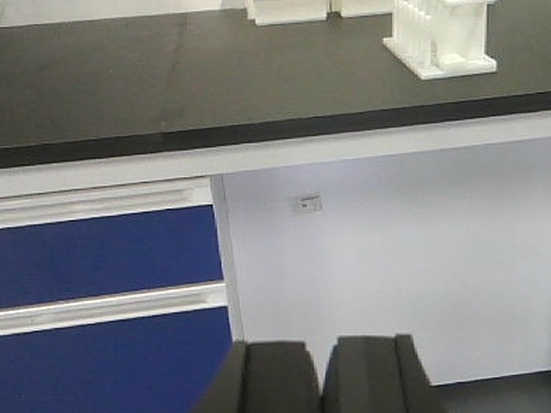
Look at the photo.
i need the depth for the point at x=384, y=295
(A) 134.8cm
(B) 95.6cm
A

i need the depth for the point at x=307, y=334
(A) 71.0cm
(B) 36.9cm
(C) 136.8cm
C

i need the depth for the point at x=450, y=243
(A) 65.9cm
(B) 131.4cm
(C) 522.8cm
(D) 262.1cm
B

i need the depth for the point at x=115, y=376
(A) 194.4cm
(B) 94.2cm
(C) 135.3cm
B

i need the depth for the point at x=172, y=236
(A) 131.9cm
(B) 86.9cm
B

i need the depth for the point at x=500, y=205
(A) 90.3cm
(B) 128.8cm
B

